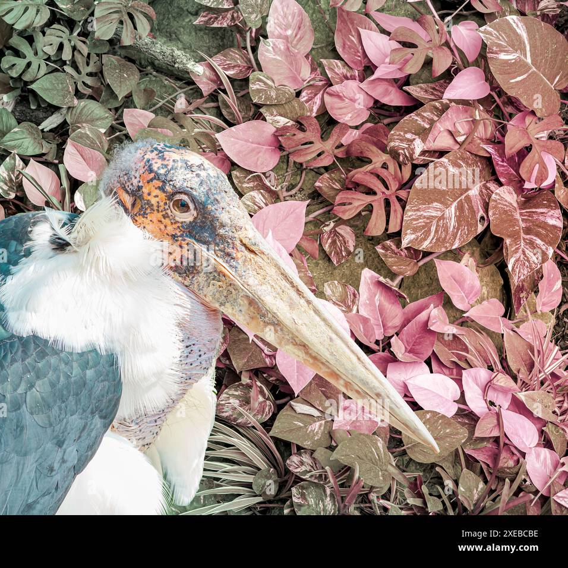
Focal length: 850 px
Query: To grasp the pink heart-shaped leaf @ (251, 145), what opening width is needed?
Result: 5.6 centimeters
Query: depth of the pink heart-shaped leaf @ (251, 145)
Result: 96.4 centimeters
